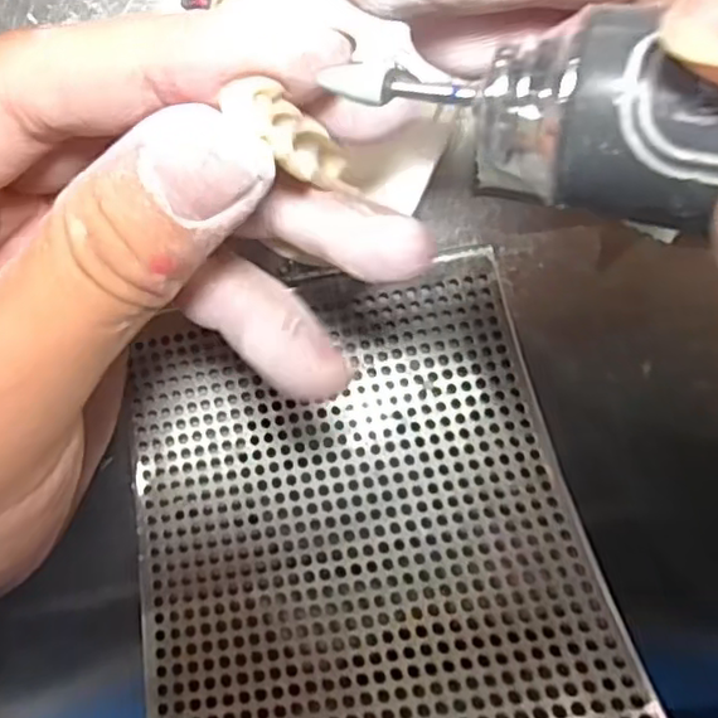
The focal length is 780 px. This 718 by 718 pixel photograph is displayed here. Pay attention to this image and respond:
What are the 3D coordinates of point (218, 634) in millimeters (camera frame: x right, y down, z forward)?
(-33, 59, 187)

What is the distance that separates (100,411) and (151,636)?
0.167ft

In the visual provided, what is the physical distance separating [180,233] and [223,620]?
109 millimetres

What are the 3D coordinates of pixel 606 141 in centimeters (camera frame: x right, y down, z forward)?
(2.1, -2.0, 7.4)

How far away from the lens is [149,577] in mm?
192

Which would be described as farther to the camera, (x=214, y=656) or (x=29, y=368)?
(x=214, y=656)

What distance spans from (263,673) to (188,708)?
0.68 inches

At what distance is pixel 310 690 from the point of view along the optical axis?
0.181 meters

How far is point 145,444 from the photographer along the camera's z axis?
199 mm

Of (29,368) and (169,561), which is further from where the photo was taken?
(169,561)

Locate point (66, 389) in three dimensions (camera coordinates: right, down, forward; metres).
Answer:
(-0.043, 0.005, 0.113)

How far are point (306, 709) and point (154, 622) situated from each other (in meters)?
0.037

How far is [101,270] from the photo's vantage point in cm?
10.9

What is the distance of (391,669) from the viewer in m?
0.183

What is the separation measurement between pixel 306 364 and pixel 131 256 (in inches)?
1.37

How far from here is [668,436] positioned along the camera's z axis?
0.572ft

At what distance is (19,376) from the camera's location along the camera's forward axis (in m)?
0.107

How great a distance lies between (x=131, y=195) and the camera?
10.6cm

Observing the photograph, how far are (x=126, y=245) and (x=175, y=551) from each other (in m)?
0.106

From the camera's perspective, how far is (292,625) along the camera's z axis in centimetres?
18.8

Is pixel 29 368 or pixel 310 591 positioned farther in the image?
pixel 310 591
